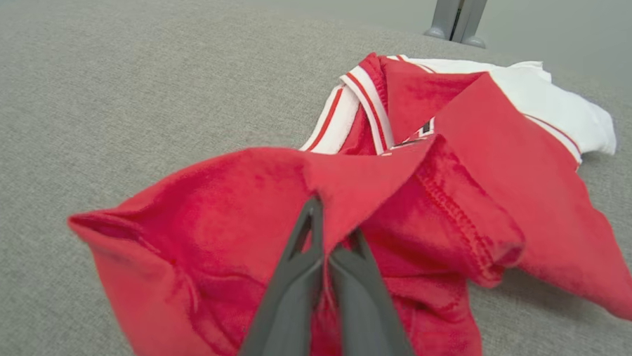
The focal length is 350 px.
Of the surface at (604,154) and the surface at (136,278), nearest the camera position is the surface at (136,278).
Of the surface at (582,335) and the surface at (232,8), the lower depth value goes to the surface at (582,335).
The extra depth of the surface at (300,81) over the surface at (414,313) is 13.1 cm.
